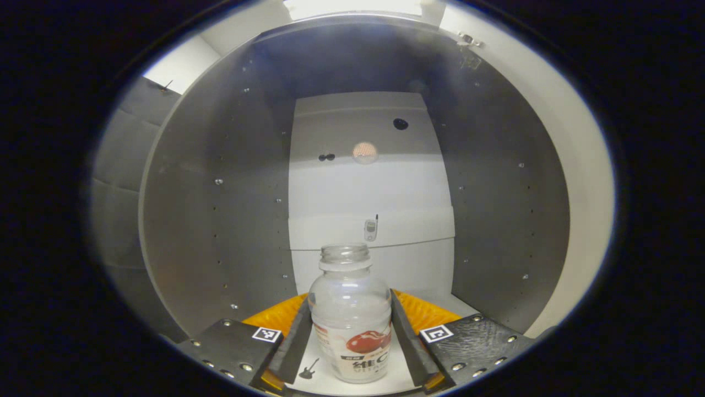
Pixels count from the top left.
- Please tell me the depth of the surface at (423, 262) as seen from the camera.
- About 0.291 m from the camera.
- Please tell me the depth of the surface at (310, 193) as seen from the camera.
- About 0.317 m from the camera.
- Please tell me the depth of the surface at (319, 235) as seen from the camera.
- About 0.306 m from the camera.
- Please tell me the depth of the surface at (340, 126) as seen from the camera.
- About 0.334 m from the camera.
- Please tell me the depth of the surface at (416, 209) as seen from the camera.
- About 0.309 m from the camera.
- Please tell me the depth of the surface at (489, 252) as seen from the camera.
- About 0.188 m from the camera.
